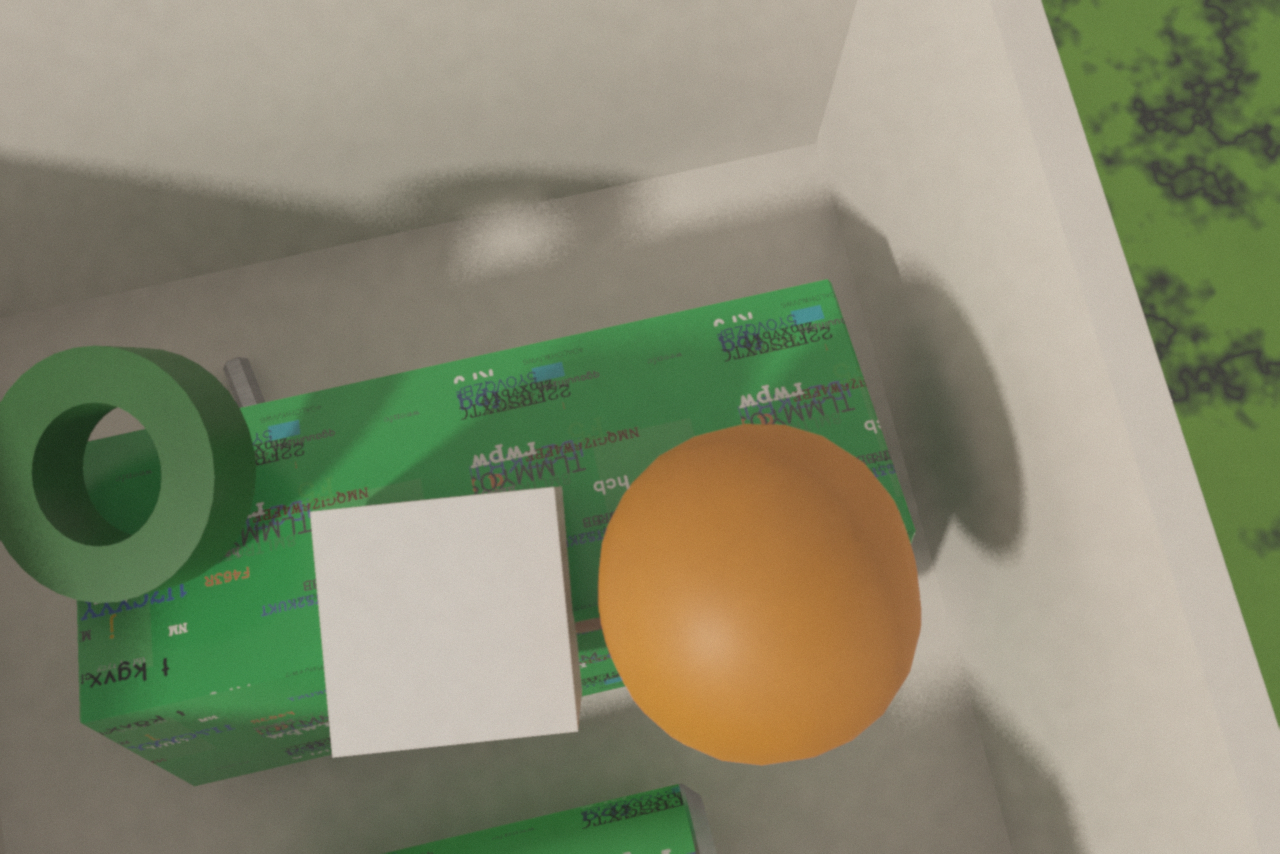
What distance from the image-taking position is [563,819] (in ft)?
1.109

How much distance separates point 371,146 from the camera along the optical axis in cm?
35.9

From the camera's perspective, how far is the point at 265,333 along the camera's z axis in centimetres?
41.2

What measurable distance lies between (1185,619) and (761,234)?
22.1 centimetres

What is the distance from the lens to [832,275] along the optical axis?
41.6cm

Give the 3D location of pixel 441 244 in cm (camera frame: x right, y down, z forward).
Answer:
(-6.3, -5.8, 41.9)

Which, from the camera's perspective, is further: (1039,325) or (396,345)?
(396,345)

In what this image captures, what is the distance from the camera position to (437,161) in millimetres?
377

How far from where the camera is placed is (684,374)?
33.0 cm

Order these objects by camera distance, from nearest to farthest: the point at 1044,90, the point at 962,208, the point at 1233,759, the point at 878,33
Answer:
the point at 1233,759
the point at 1044,90
the point at 962,208
the point at 878,33

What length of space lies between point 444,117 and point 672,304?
98 millimetres

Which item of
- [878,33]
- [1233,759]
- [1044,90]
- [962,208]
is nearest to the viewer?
[1233,759]

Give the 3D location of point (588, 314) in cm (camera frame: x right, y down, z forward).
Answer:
(-1.6, -3.5, 41.3)

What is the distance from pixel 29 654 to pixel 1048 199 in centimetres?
31.5

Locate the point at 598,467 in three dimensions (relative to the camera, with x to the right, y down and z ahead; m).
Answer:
(-0.010, 0.010, 0.320)

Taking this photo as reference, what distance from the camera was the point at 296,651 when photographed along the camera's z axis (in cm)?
30.4

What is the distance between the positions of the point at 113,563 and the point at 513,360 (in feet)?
0.346

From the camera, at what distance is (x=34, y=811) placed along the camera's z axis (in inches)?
15.00

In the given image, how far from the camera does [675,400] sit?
1.072ft

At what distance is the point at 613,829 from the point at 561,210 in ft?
0.635

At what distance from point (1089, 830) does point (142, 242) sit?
0.299 metres
